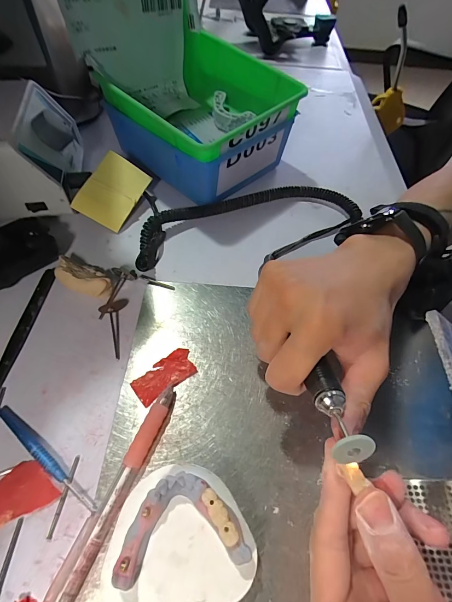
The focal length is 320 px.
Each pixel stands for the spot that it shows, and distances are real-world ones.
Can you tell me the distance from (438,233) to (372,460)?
18.4 centimetres

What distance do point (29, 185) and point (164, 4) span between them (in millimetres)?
227

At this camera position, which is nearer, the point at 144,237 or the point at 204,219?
the point at 144,237

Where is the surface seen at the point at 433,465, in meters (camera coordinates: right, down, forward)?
(0.140, 0.112, 0.217)

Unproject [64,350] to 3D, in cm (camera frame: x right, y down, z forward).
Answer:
(-12.8, 3.9, 25.3)

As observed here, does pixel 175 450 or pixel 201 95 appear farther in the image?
pixel 201 95

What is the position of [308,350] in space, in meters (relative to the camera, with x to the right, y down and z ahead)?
(0.045, 0.027, 0.174)

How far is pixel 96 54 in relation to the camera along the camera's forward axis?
315mm

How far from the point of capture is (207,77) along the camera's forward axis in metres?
0.385

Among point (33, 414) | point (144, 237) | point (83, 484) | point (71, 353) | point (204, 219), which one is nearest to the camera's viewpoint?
point (83, 484)

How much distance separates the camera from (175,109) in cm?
38.2

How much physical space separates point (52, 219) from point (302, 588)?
35.6cm

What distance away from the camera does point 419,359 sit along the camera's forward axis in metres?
0.262

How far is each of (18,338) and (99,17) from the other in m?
0.298

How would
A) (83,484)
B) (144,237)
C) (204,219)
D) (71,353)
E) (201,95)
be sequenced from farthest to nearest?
1. (201,95)
2. (204,219)
3. (144,237)
4. (71,353)
5. (83,484)

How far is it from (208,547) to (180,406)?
0.084m

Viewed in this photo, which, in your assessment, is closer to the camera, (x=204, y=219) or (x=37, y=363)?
(x=37, y=363)

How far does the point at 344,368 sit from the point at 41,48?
1.488 feet

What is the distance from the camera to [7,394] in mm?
231

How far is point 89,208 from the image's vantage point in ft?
1.036

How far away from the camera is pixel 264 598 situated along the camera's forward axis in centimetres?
17.5

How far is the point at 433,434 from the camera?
0.230m

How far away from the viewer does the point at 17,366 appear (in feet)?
0.794
